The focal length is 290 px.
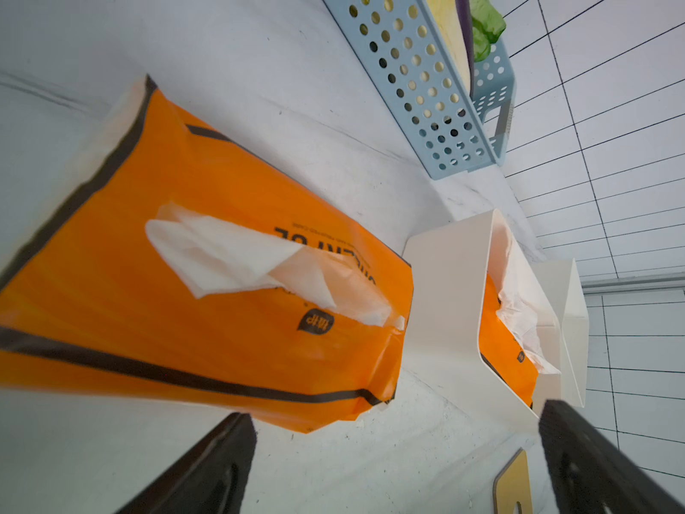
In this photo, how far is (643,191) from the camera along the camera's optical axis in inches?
19.21

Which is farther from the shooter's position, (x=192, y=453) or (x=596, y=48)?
(x=596, y=48)

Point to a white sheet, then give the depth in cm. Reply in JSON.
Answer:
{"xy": [230, 262], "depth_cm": 9.6}

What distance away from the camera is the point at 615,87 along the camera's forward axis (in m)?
0.383

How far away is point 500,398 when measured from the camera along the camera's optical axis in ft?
0.724

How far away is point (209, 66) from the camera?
0.615 ft

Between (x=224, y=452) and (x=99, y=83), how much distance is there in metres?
0.164

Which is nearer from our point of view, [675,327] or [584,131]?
[584,131]

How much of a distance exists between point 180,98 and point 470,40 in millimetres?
292

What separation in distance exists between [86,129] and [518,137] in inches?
22.81

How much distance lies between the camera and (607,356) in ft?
2.141

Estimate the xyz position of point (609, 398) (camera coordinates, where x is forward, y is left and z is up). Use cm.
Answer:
(61.1, -64.3, -31.9)

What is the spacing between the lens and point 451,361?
0.647ft

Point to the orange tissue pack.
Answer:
(110, 266)

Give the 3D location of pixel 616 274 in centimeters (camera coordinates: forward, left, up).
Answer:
(67.8, -73.1, -4.3)

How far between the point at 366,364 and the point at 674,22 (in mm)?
550

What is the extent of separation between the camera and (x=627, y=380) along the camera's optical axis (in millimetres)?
603

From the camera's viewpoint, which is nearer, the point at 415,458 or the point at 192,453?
the point at 192,453

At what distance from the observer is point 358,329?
132 mm
